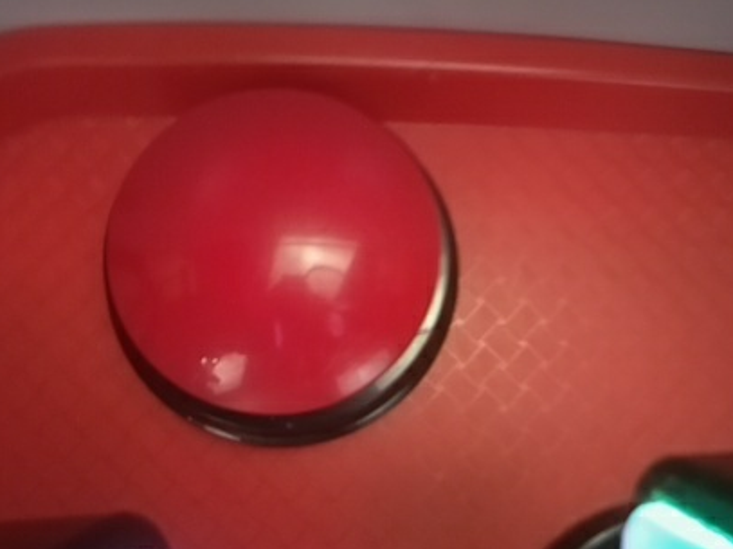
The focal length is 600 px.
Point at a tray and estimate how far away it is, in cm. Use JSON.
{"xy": [667, 213], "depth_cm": 17.0}
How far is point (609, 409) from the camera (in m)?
0.16
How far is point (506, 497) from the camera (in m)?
0.16
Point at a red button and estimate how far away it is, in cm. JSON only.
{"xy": [283, 274], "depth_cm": 11.9}
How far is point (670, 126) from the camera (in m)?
0.17
